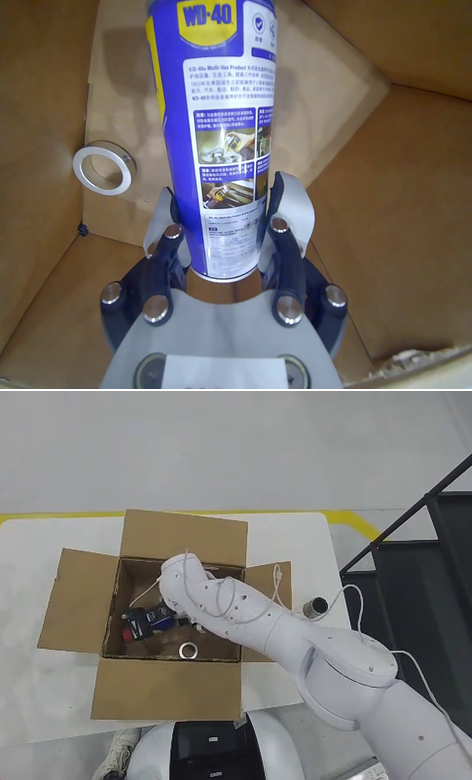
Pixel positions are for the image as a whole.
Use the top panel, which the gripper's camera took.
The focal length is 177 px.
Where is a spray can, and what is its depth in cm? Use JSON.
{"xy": [217, 110], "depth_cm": 6.9}
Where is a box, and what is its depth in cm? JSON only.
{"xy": [368, 184], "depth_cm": 13.1}
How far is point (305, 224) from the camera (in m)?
0.090
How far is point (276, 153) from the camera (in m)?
0.166
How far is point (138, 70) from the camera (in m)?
0.124
